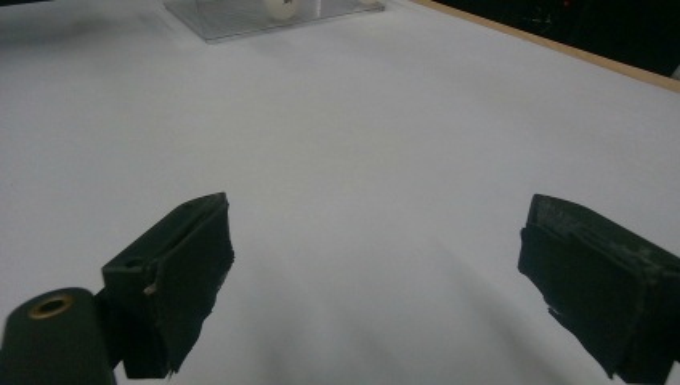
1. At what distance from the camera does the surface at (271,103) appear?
275 mm.
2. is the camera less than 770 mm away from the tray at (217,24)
Yes.
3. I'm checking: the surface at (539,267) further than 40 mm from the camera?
Yes.
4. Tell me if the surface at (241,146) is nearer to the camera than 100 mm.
No.
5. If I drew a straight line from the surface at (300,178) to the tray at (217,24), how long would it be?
291 mm.
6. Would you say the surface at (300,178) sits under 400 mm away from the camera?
Yes.
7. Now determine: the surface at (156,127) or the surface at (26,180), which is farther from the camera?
The surface at (156,127).
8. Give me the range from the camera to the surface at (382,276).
161 mm.
